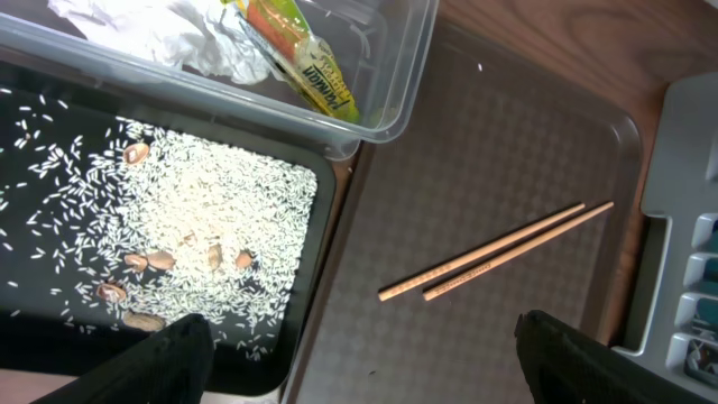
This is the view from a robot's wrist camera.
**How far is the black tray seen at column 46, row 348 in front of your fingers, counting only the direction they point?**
0.114m

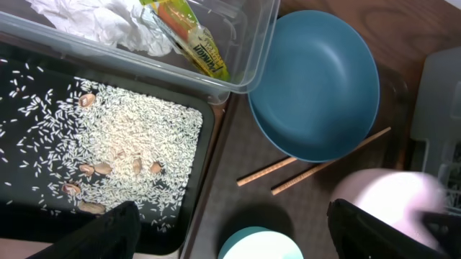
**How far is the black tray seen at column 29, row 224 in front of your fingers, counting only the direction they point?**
0.115m

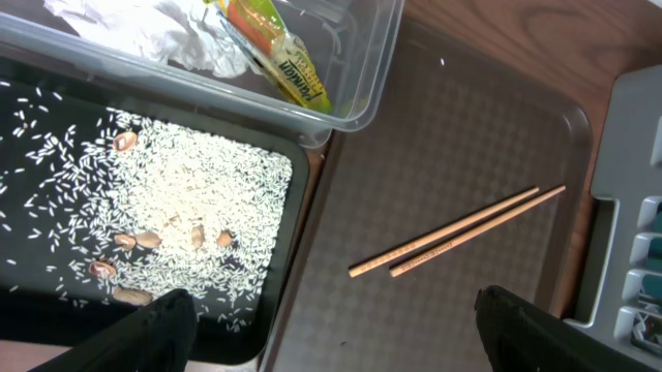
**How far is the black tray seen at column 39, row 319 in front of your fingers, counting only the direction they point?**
0.114m

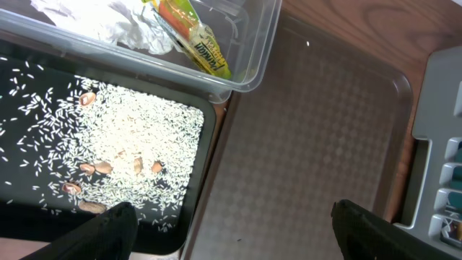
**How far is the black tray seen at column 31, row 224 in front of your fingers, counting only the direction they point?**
0.113m

